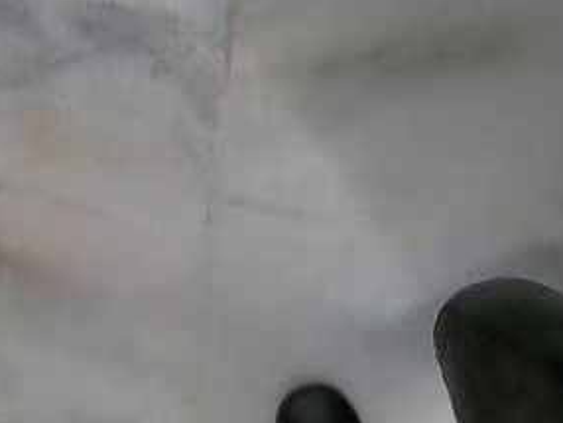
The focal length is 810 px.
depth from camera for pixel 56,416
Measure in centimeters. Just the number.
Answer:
63.1
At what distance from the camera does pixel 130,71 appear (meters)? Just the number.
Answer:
0.658
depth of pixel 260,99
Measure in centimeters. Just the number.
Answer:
66.6
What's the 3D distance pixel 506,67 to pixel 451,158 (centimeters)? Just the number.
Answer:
8.5
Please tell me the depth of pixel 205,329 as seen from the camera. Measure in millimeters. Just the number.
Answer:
647
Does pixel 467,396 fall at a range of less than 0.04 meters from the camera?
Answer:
no
